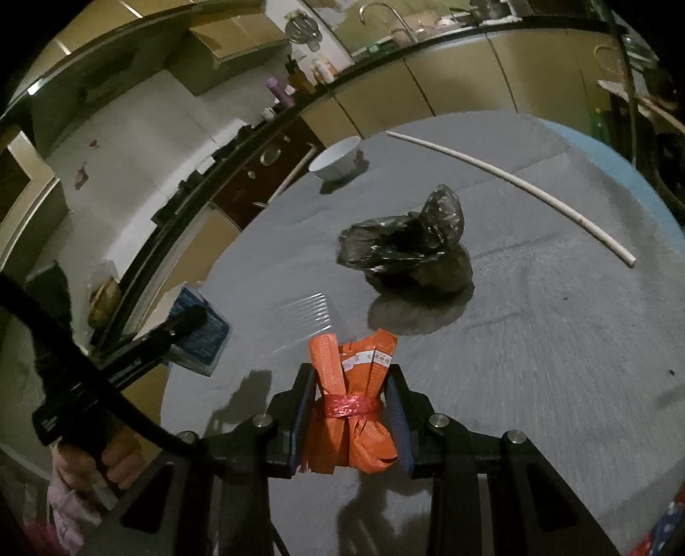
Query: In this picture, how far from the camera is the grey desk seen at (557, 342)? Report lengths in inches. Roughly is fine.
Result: 5 inches
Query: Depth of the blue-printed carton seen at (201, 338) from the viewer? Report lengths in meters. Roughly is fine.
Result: 0.20 meters
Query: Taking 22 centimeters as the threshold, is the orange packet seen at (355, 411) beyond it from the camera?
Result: no
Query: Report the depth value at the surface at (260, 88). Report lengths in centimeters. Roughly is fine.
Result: 132 centimeters
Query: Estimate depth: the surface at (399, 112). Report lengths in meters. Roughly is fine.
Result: 1.05 meters
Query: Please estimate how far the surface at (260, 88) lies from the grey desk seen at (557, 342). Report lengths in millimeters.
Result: 2062 millimeters
